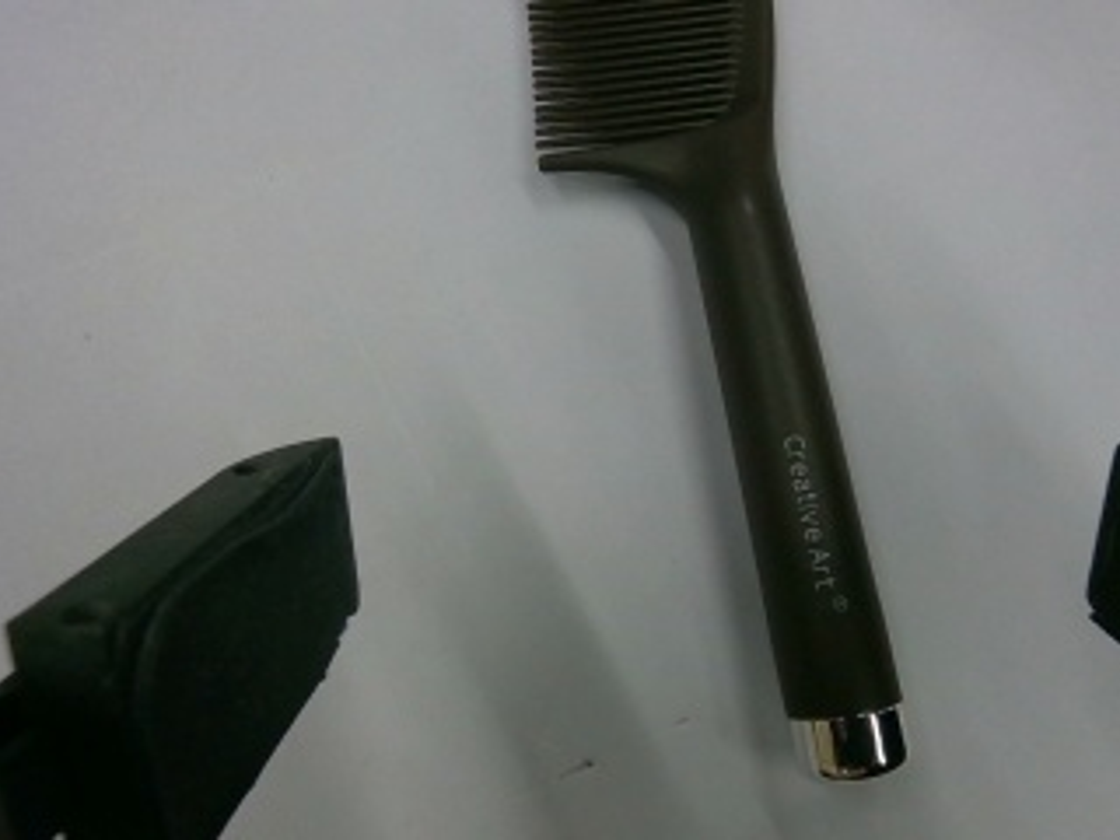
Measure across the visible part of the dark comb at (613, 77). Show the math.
Physical span ≈ 3.9 cm
Edge pixels: (537, 77), (736, 77)
Apparent span = 736 − 537 = 199 px
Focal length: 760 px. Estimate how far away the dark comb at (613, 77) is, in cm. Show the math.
Distance = focal length × physical span ÷ apparent span = 760 × 3.9 ÷ 199 = 14.9 cm
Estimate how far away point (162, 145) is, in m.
0.143
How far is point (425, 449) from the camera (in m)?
0.137
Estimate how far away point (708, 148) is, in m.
0.141
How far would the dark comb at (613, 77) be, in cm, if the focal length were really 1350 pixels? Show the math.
Distance = focal length × physical span ÷ apparent span = 1350 × 3.9 ÷ 199 = 26.5 cm
